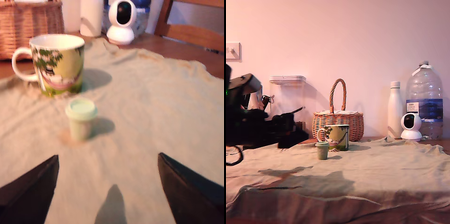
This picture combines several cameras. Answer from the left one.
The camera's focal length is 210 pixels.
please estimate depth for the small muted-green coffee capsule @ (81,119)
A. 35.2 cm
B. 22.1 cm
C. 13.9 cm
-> B
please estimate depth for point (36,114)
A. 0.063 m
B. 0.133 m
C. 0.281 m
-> C
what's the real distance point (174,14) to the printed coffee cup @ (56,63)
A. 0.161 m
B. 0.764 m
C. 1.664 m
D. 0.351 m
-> B
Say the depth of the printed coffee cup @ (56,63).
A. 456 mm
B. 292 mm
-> B
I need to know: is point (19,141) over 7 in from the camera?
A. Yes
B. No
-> A
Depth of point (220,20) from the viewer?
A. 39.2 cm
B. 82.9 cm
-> B
